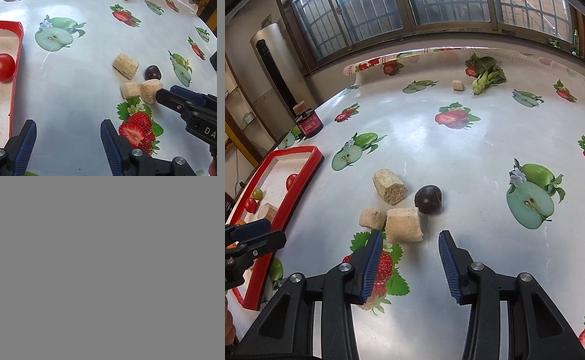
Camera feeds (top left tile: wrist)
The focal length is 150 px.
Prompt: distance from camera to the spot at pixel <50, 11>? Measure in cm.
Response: 25.3 cm.

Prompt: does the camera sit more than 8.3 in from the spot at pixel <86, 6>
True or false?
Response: True.

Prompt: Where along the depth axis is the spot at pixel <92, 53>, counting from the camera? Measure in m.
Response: 0.233 m.

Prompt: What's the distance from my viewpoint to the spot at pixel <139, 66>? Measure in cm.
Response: 25.9 cm.

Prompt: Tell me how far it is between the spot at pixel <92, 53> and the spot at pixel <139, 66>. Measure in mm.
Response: 85 mm.

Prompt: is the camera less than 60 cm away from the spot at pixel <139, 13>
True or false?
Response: True.

